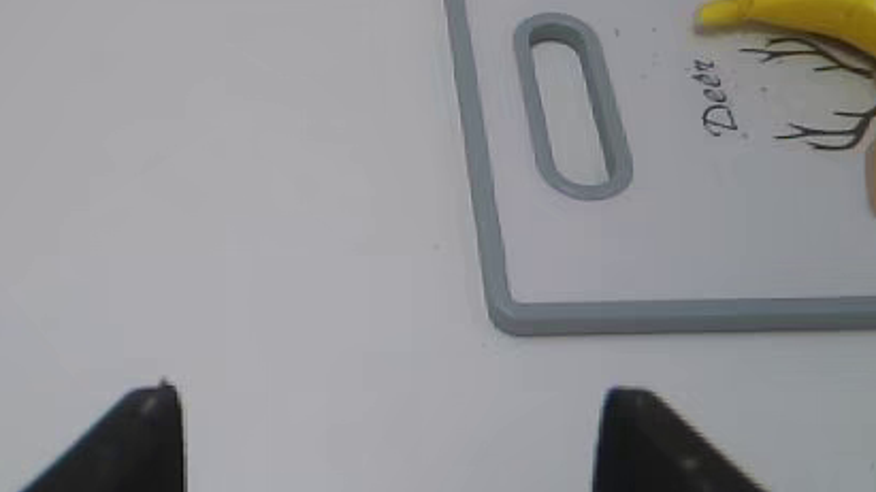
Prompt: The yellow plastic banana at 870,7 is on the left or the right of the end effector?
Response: right

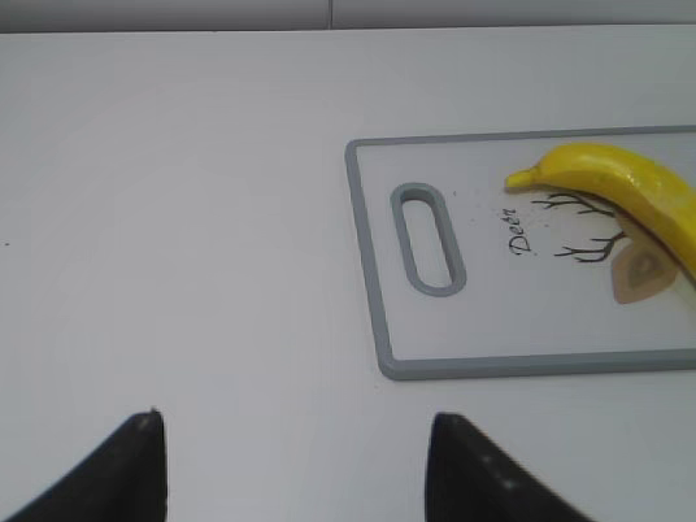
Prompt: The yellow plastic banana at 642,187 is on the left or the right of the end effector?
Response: right

